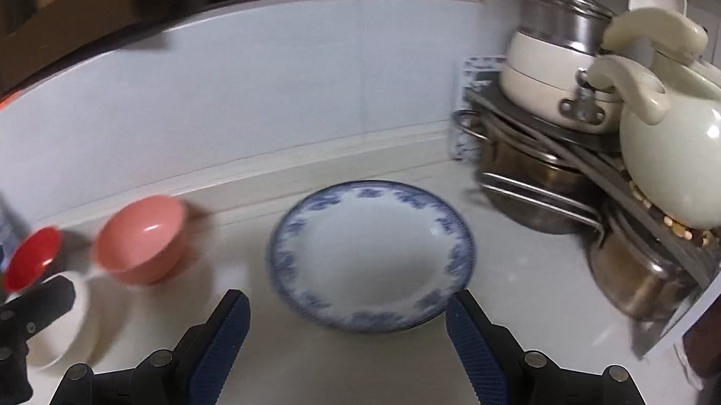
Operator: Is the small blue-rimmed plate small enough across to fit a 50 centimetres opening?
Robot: yes
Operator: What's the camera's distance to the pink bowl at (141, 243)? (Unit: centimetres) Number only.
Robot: 32.7
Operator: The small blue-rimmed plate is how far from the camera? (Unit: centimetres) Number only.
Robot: 31.9
